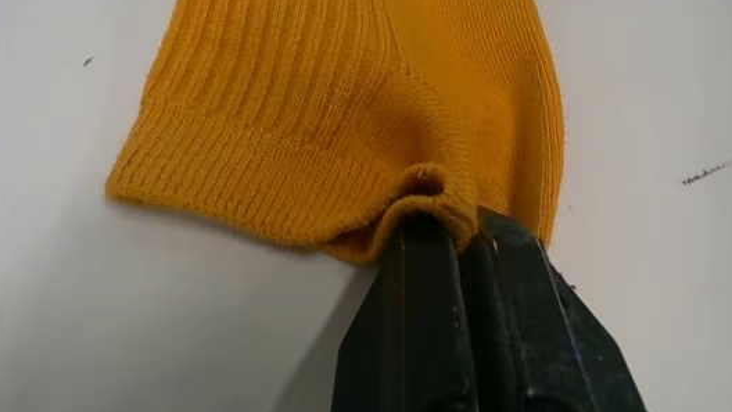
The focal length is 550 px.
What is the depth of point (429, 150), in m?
0.097
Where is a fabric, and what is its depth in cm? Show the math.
Location: (351, 75)
Endpoints: (160, 50), (548, 50)
Span in pixels = 548 − 160 = 388 px
Physical span ≈ 7.9 cm
Distance from the camera = focal length × physical span / span in pixels = 550 × 7.9 / 388 = 11.2 cm
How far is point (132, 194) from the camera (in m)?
0.090
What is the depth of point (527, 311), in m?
0.065
